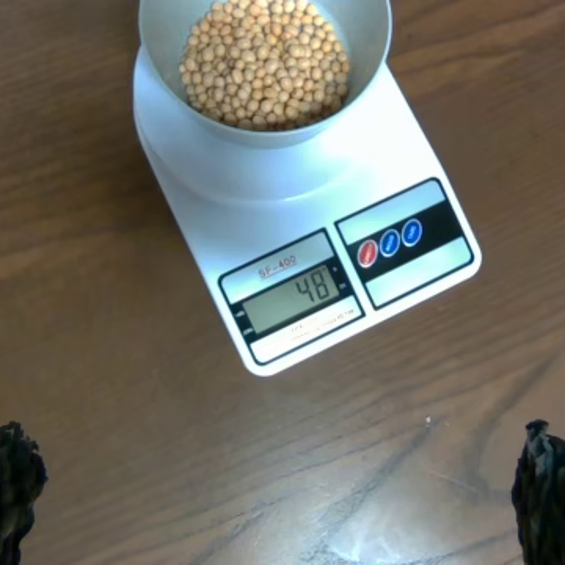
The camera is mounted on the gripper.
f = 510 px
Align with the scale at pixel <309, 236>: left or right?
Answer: Right, no doubt.
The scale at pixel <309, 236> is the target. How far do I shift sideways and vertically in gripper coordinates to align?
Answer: The gripper should go 0.6 inches to the right and 1.2 inches down.
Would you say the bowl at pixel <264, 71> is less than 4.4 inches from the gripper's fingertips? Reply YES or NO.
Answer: NO
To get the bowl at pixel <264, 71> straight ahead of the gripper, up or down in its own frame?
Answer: For pointing at the bowl at pixel <264, 71>, the required vertical shift in the gripper's frame is up.
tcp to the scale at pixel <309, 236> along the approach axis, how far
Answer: I'd say 7.9 inches.
